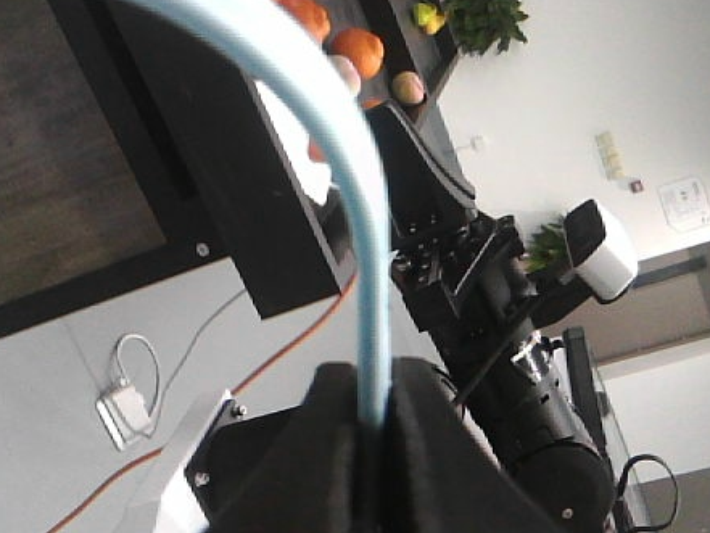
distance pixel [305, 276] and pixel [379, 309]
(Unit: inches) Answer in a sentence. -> The actual distance between pixel [305, 276] and pixel [379, 309] is close to 30.3 in.
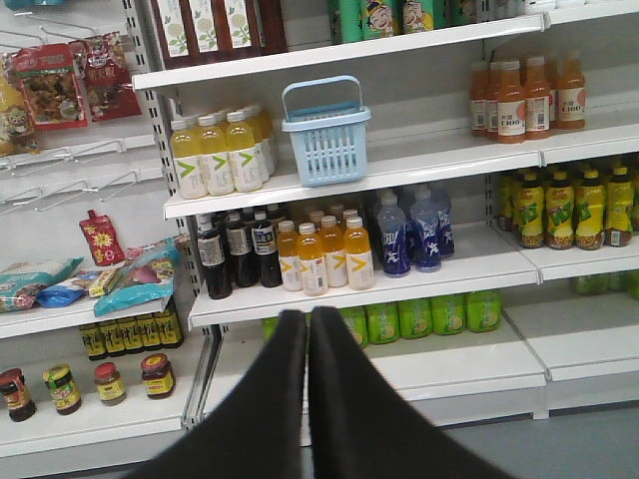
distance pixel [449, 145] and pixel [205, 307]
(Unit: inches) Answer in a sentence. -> The actual distance between pixel [449, 145] and pixel [205, 307] is close to 30.7 in.
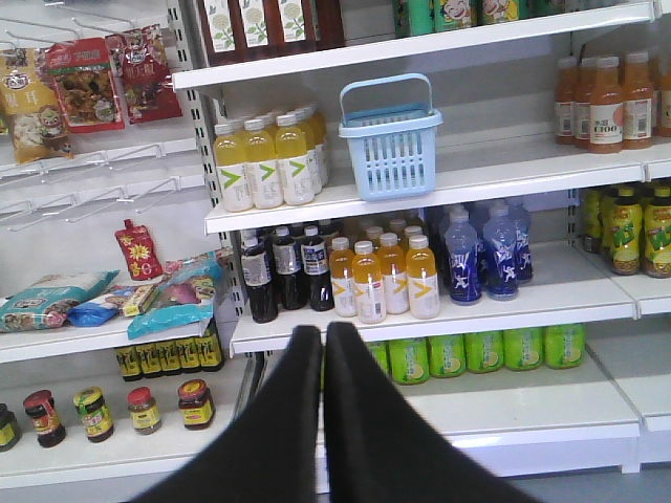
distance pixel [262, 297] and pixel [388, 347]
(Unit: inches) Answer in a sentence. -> The actual distance between pixel [262, 297] and pixel [388, 347] is close to 16.3 in.
